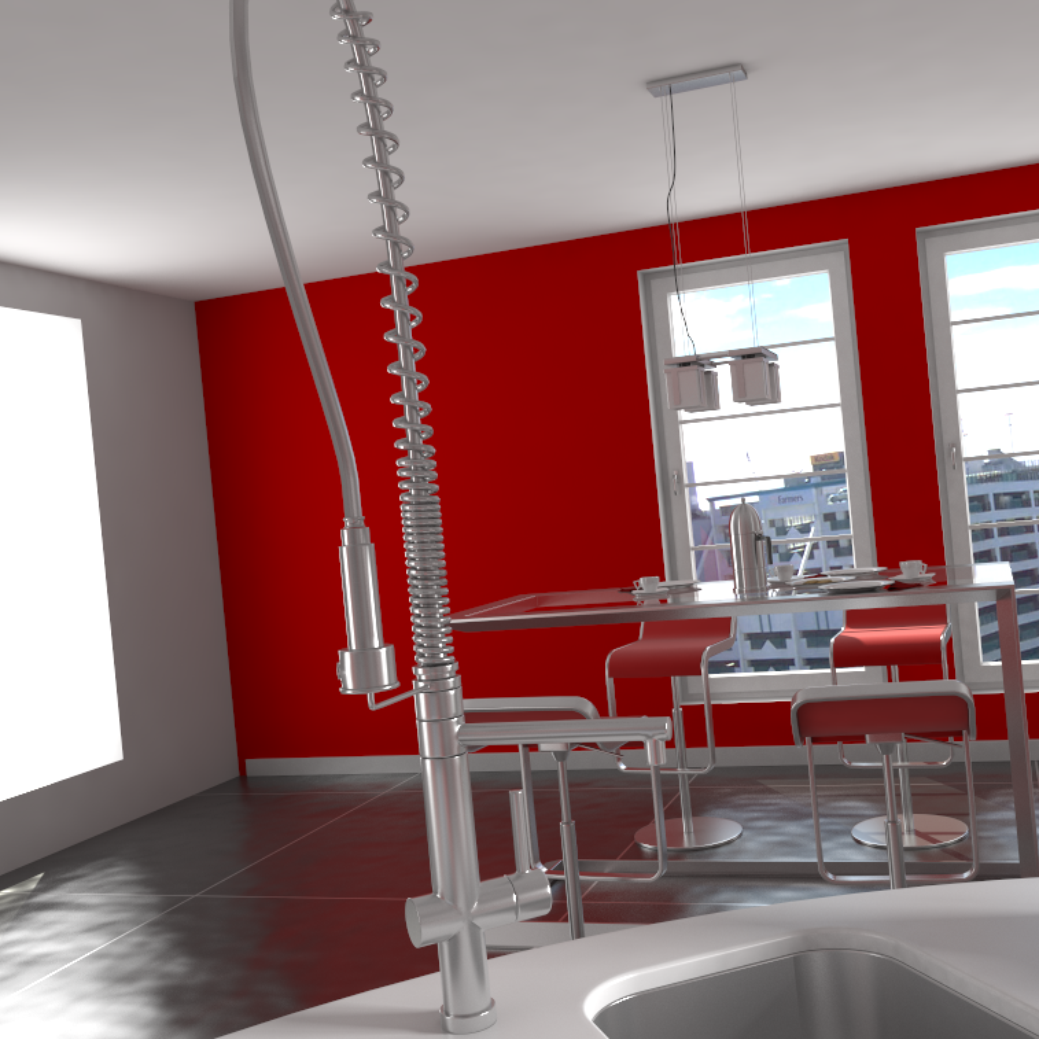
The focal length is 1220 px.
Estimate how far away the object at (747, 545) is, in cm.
376.6
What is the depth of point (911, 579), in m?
3.56
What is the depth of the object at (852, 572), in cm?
394.8
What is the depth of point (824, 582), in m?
3.69
